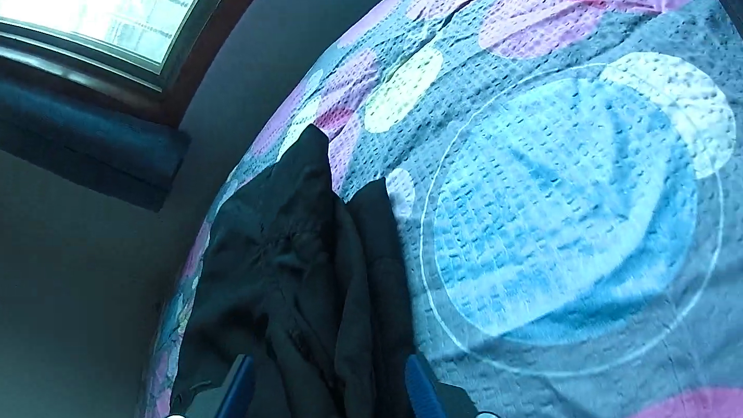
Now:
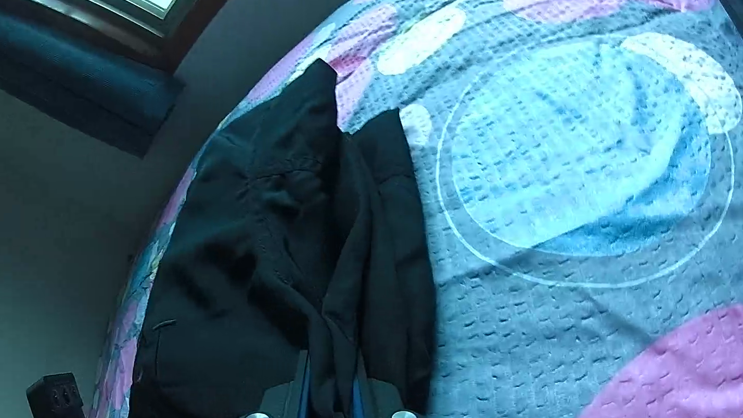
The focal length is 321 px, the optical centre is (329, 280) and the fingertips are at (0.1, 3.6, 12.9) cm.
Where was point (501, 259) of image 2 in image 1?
[472, 346]
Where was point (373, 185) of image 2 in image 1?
[364, 259]
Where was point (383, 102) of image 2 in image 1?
[371, 166]
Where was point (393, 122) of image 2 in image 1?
[380, 192]
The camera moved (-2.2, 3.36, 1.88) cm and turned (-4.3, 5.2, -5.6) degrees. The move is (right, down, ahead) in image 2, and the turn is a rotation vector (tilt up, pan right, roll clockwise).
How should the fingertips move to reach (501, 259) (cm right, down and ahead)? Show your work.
Match in image 1: (472, 346)
Lens distortion: too large to triangulate
Estimated depth ≈ 12.2 cm
Right of the camera ≈ 7.3 cm
Down from the camera ≈ -0.9 cm
From the fingertips = (right, down, depth) − fingertips = (7.3, -0.9, 12.2) − (0.1, 3.6, 12.9) = (7.2, -4.5, -0.7) cm
Between the fingers? no
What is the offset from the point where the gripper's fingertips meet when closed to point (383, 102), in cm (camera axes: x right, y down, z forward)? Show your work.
Match in image 1: (371, 166)
Lens distortion: too large to triangulate
Estimated depth ≈ 22.9 cm
Right of the camera ≈ 4.4 cm
Down from the camera ≈ -14.4 cm
From the fingertips = (right, down, depth) − fingertips = (4.4, -14.4, 22.9) − (0.1, 3.6, 12.9) = (4.3, -18.0, 10.0) cm
Between the fingers? no
